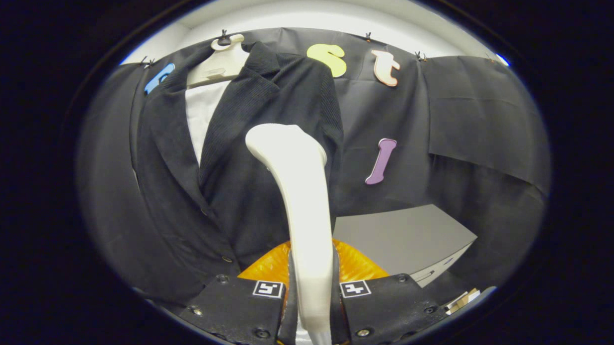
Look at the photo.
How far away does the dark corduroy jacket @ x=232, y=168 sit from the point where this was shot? 21.2 cm
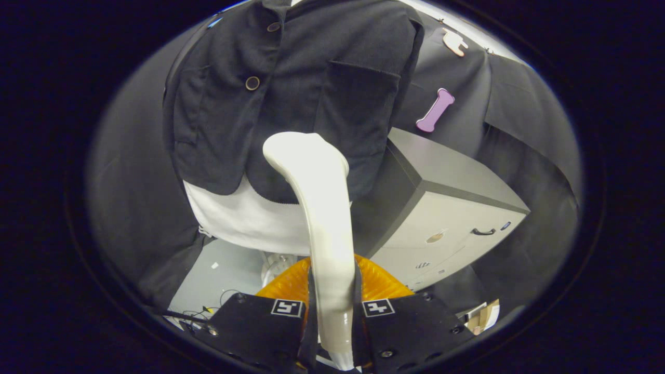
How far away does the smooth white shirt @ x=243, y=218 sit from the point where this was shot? 26.8 cm
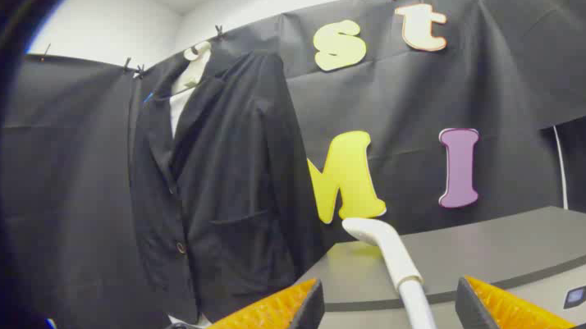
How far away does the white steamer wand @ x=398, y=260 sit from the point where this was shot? 28.5 cm
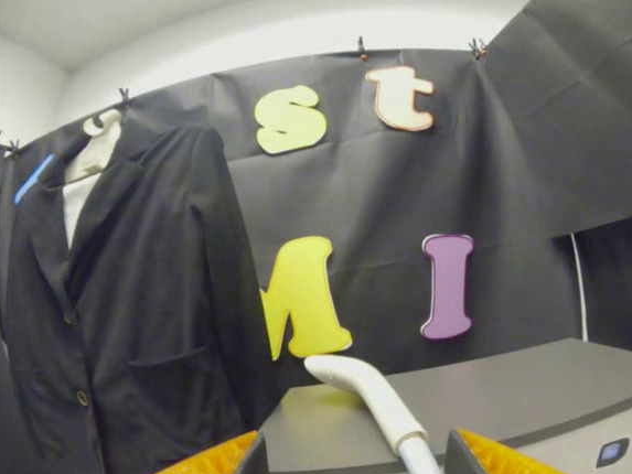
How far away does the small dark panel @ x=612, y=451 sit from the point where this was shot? 20.6 cm
